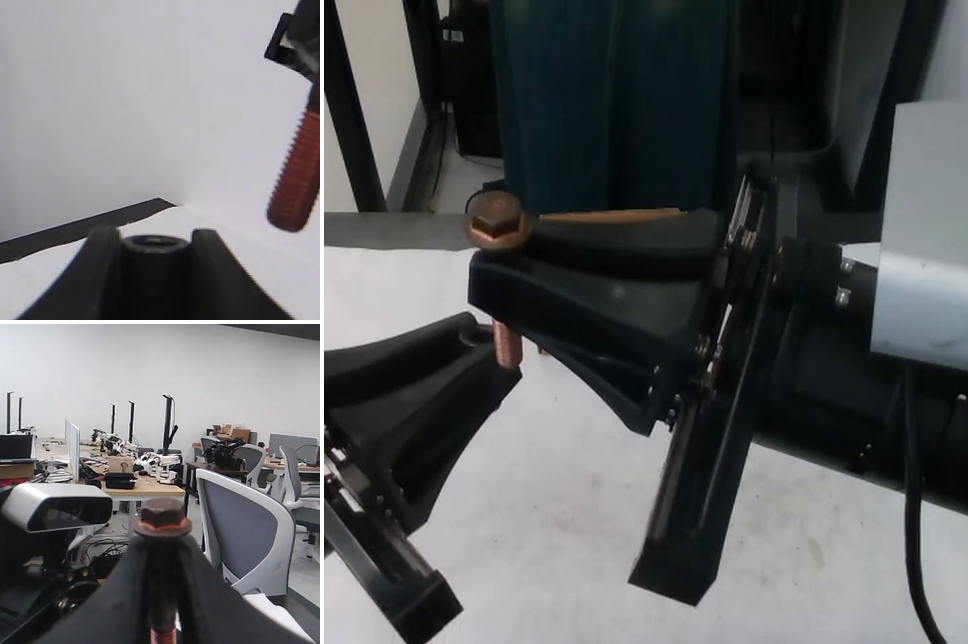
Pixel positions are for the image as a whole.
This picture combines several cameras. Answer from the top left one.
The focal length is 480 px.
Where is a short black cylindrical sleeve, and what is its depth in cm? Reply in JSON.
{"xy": [150, 312], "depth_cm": 10.2}
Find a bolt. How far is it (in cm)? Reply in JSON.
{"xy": [319, 108], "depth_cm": 10.5}
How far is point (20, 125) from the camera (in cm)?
126.9
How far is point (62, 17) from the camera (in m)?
1.12
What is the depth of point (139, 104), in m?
1.01
